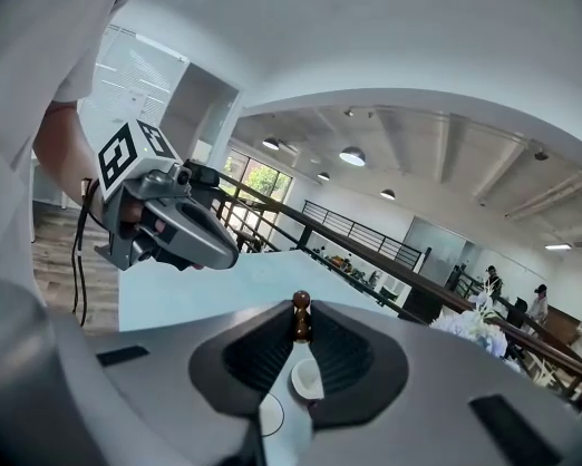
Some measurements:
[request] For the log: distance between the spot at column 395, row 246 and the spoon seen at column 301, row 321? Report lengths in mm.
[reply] 6170 mm.
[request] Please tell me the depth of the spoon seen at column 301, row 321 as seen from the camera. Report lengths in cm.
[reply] 10.7 cm.
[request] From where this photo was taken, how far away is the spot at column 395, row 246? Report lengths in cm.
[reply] 515.4 cm.
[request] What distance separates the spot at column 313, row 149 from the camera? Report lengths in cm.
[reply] 545.4 cm.
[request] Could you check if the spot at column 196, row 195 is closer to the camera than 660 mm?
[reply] No.
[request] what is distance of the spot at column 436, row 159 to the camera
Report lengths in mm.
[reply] 3150 mm.
